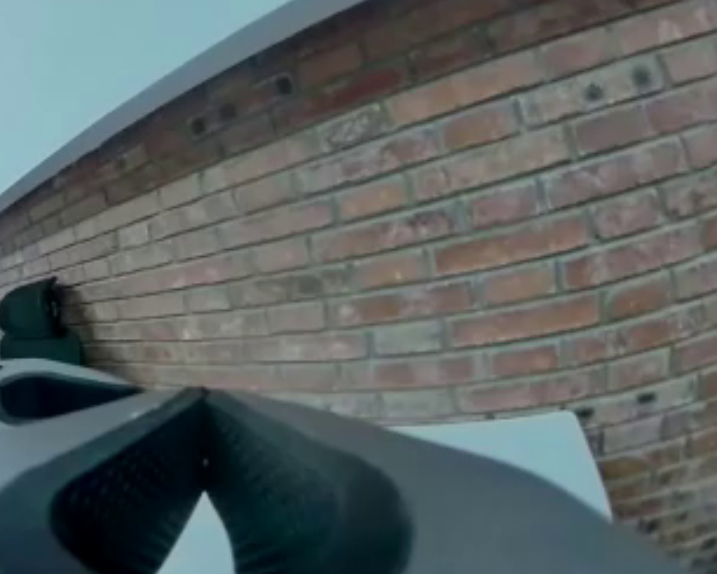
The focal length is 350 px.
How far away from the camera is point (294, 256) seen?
604 millimetres

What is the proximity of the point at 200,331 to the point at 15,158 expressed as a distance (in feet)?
2.083

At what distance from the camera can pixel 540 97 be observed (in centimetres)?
46.5

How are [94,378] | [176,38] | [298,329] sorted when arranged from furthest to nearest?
[298,329], [176,38], [94,378]

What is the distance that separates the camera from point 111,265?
709 millimetres

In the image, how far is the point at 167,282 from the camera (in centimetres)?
67.9

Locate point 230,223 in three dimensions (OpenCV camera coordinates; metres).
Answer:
(-0.229, -0.113, 0.611)

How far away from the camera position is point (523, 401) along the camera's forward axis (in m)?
0.583

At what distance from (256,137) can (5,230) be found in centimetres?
105.1

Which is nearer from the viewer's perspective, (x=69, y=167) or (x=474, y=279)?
(x=474, y=279)

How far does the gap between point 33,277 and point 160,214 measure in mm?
639

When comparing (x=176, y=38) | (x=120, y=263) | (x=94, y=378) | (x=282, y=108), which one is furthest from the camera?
(x=120, y=263)

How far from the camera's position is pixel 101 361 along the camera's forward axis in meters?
0.801

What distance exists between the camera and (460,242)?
0.543m

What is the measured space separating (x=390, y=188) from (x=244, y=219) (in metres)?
0.260

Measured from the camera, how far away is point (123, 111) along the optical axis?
1.554 ft

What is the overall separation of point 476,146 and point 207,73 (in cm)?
43.8

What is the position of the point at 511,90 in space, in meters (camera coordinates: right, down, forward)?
(0.233, -0.261, 0.470)

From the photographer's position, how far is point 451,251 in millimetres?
550

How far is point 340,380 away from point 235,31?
587mm

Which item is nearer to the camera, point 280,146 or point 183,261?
point 280,146

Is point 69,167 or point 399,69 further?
point 69,167

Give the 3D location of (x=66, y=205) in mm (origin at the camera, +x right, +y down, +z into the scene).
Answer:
(-755, -198, 698)
